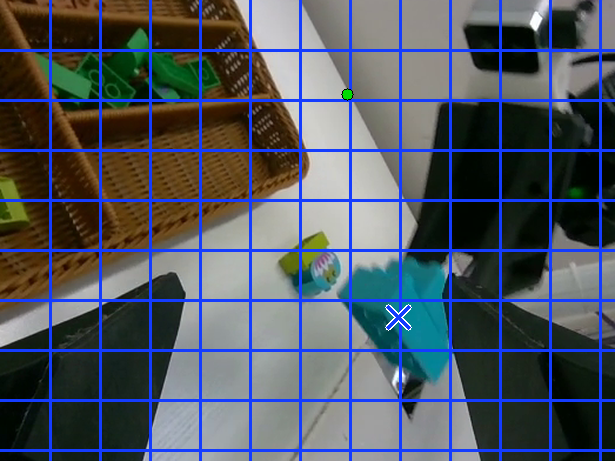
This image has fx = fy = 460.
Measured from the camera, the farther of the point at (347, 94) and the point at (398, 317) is the point at (347, 94).
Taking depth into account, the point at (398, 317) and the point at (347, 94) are sixty-nine centimetres apart.
